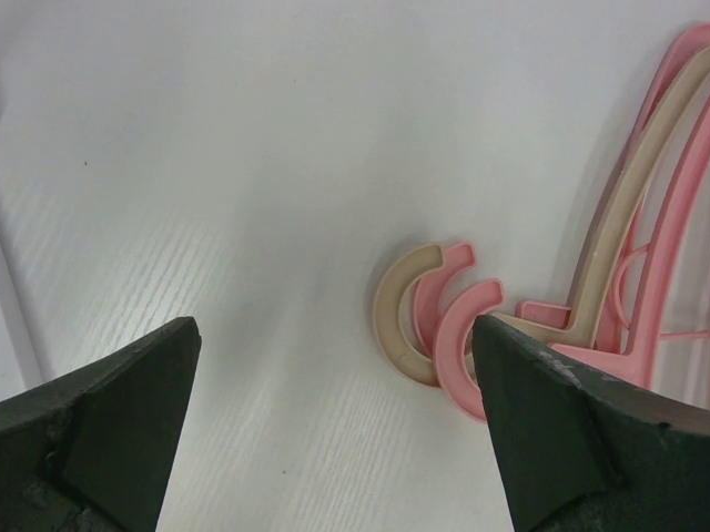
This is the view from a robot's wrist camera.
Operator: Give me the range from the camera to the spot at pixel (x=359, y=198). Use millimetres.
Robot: 265
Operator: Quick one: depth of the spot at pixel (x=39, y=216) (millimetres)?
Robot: 226
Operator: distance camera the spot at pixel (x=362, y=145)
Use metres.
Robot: 0.267
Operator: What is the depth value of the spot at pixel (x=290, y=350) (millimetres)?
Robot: 249
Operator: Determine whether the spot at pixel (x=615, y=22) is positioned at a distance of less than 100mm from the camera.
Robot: Nope.
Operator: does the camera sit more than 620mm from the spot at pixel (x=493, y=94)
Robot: Nope.
